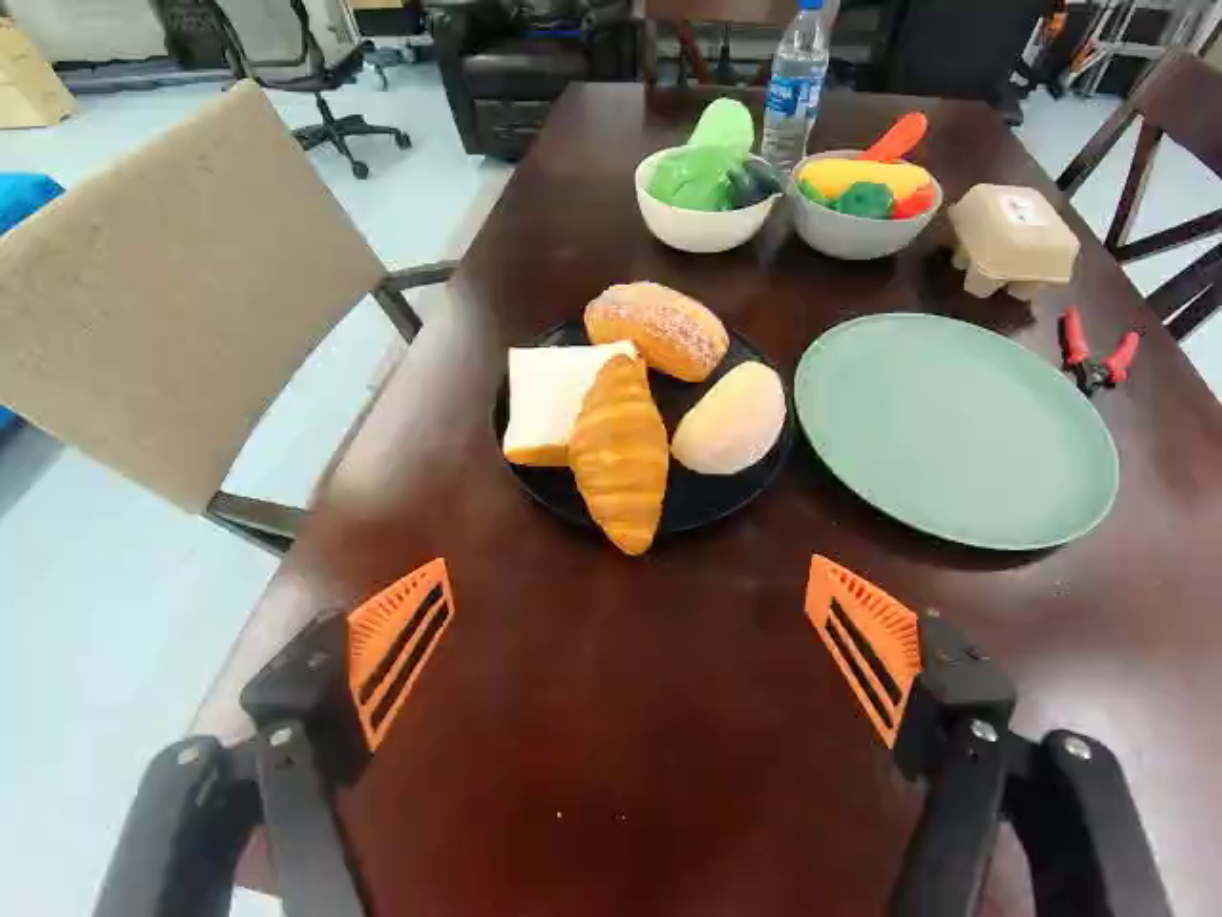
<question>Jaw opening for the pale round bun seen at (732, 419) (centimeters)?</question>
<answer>about 6.4 centimeters</answer>
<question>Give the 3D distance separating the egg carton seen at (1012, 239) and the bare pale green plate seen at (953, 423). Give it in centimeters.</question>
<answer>about 22.7 centimeters</answer>
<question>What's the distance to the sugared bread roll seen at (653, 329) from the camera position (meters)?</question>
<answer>about 0.396 meters</answer>
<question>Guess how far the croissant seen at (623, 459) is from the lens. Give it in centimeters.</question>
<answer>about 29.6 centimeters</answer>
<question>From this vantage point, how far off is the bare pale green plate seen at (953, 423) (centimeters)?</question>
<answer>about 39.5 centimeters</answer>
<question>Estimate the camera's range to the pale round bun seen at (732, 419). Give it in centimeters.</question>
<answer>about 33.9 centimeters</answer>
